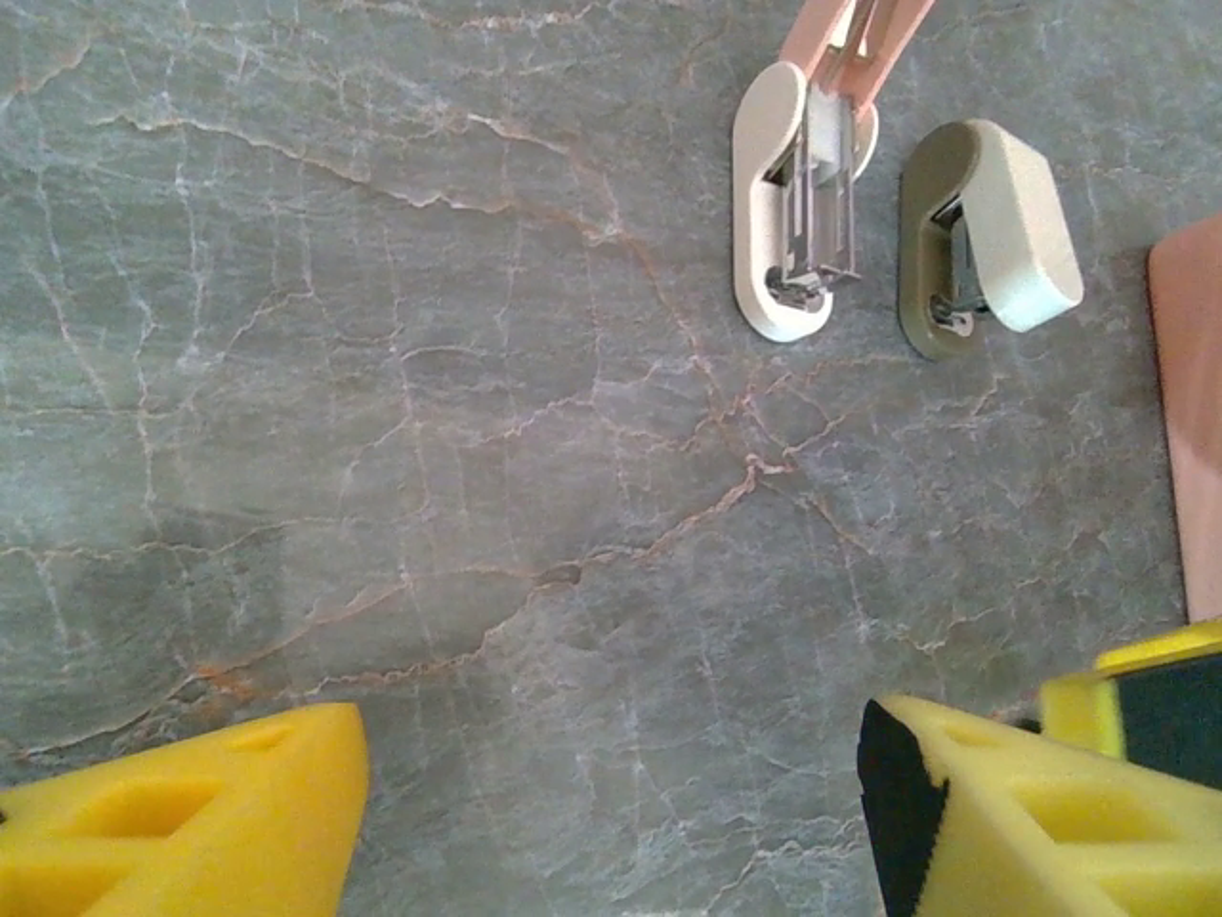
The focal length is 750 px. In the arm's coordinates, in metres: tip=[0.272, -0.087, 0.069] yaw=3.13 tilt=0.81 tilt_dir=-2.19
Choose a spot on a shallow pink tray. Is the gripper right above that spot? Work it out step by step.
Shallow pink tray: at (1186, 262)
Going straight down, the gripper lands at: (456, 691)
Offset right in the picture ≈ 0.272 m
Offset up in the picture ≈ 0.139 m
Picture right, in the arm's axes = (cos(yaw), sin(yaw)) = (cos(3.13), sin(3.13)) = (-1.000, 0.012)
Picture up, in the arm's axes = (-sin(yaw), cos(yaw)) = (-0.012, -1.000)
Move = offset right × picture right + offset up × picture up = 0.272 × (-1.000, 0.012) + 0.139 × (-0.012, -1.000) = (-0.274, -0.136) m
Target = tip + move = (0.272, -0.087) + (-0.274, -0.136) = (-0.002, -0.223) m
Length of the move = √((-0.274)² + (-0.136)²) = 0.306 m
Lined up (within 0.02 m)? 0.306 ≥ 0.02, so no
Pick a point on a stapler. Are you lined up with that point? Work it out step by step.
Stapler: at (808, 119)
Going straight down, the gripper lands at: (456, 691)
Offset right in the picture ≈ 0.076 m
Offset up in the picture ≈ 0.132 m
Picture right, in the arm's axes = (cos(yaw), sin(yaw)) = (cos(3.13), sin(3.13)) = (-1.000, 0.012)
Picture up, in the arm's axes = (-sin(yaw), cos(yaw)) = (-0.012, -1.000)
Move = offset right × picture right + offset up × picture up = 0.076 × (-1.000, 0.012) + 0.132 × (-0.012, -1.000) = (-0.078, -0.131) m
Target = tip + move = (0.272, -0.087) + (-0.078, -0.131) = (0.194, -0.218) m
Length of the move = √((-0.078)² + (-0.131)²) = 0.152 m
Lined up (within 0.02 m)? 0.152 ≥ 0.02, so no
